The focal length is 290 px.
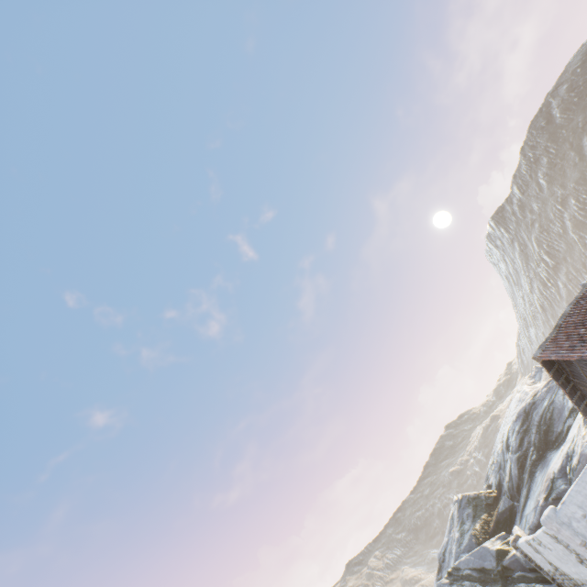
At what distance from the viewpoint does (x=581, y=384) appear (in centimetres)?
1188

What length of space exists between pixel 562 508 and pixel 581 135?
4026 inches

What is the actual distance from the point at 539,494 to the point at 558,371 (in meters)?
12.9

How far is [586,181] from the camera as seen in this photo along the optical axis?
73688 millimetres

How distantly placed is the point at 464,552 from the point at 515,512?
16.2 feet

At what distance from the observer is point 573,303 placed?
42.9ft

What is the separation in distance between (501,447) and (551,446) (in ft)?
20.0

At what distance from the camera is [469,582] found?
17.7 m

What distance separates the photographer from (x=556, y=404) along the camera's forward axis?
75.9 feet

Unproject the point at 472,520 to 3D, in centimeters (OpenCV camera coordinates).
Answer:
(1435, 1816, 2348)

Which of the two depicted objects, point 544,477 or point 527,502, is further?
point 527,502

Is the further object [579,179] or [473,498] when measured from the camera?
[579,179]

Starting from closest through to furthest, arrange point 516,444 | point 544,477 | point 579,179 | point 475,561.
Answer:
1. point 475,561
2. point 544,477
3. point 516,444
4. point 579,179

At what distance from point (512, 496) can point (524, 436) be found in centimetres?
476

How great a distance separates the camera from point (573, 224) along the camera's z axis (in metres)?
77.6

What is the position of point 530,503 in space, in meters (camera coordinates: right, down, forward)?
(16.36, 14.46, 20.25)

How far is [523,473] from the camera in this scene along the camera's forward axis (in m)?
22.8

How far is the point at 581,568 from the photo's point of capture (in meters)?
11.6

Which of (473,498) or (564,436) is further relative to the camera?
(473,498)

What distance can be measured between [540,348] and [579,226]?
9231cm

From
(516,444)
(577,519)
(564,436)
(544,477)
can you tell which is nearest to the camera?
(577,519)

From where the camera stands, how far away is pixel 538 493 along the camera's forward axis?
19188 millimetres

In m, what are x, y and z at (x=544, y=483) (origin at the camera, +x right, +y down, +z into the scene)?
(16.21, 12.30, 18.97)
